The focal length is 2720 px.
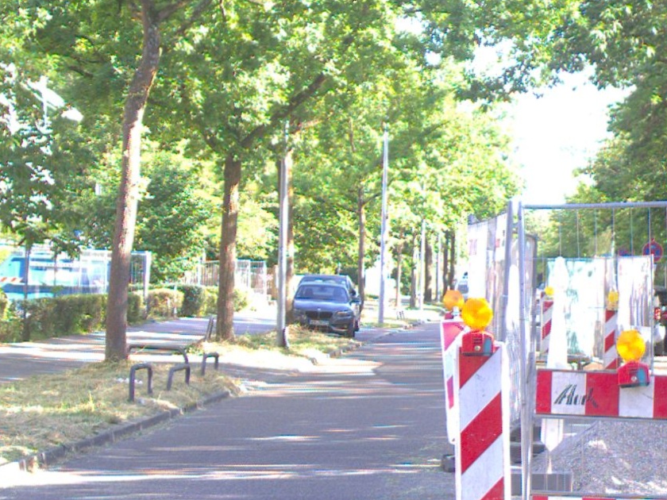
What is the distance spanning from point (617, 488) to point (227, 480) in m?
3.79

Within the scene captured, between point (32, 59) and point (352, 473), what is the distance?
2305 cm

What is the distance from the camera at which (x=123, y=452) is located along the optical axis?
84.0ft

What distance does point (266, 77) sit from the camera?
47.4 metres

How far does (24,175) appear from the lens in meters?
56.8

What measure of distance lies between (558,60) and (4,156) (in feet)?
41.0

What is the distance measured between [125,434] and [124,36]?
23715 millimetres

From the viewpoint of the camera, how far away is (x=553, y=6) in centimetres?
5035

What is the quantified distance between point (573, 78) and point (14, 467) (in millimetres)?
30495

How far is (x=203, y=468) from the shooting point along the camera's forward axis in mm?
23106

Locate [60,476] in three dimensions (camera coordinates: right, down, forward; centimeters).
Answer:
(-225, 186, 2245)

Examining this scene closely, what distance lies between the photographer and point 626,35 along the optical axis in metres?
53.3

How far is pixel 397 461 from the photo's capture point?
77.9 feet

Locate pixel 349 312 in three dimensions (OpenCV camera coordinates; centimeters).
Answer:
(41, 156, 6888)

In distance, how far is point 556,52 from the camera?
184 feet

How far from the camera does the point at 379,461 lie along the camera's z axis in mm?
23778

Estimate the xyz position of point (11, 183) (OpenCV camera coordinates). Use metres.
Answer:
(-7.44, -1.51, 63.09)
